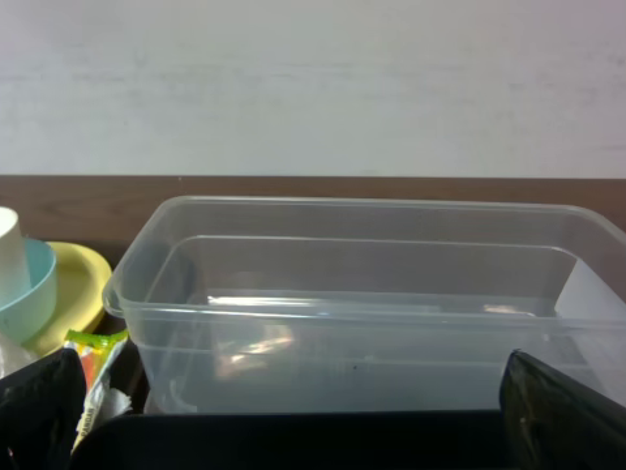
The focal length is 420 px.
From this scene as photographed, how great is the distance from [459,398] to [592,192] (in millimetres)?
493

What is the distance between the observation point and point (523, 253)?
339 millimetres

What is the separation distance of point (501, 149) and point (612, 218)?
16.3cm

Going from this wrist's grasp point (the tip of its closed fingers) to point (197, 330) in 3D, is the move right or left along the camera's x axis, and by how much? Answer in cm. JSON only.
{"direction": "left", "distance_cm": 5.5}

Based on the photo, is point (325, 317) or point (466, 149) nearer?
point (325, 317)

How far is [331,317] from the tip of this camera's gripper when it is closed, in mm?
123

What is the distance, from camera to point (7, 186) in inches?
22.77

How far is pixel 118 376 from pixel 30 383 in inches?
8.51

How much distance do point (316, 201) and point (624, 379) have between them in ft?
0.698

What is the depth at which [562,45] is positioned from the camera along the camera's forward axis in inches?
21.60

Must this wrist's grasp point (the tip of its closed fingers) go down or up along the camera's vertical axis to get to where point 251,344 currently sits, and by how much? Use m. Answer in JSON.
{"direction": "down", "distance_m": 0.024}

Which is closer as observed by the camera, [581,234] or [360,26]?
[581,234]

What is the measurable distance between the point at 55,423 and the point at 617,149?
2.443 feet

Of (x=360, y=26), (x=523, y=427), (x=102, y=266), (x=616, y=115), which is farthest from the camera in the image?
(x=616, y=115)

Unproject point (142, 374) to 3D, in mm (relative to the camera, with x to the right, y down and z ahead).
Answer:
(-117, 95, 283)

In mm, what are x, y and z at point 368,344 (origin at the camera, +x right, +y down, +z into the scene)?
(29, 58, 226)

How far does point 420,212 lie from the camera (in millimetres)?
320

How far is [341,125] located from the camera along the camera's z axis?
59.5cm

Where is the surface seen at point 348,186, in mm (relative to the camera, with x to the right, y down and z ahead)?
(50, -70, 606)

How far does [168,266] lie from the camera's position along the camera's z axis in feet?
0.989

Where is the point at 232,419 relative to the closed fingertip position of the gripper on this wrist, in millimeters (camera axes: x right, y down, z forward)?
(-36, 62, 125)

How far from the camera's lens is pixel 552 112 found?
0.594 m

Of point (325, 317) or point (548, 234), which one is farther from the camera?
point (548, 234)

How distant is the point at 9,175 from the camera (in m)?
0.611

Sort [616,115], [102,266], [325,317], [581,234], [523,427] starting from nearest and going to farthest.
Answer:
[523,427], [325,317], [581,234], [102,266], [616,115]

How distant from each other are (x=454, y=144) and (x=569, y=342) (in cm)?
43.6

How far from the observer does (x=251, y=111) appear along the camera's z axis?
579 millimetres
